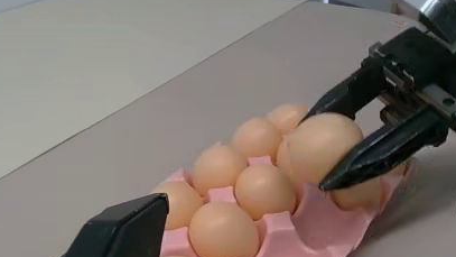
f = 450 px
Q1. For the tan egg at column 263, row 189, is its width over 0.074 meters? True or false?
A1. False.

